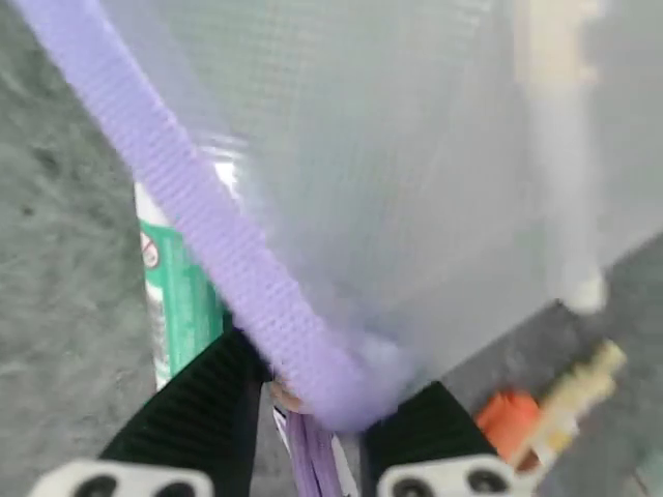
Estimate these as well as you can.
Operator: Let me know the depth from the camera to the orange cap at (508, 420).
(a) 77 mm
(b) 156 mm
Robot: b
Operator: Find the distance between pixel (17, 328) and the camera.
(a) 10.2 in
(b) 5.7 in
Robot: b
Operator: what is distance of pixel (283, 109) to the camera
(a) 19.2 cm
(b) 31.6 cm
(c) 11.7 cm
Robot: c
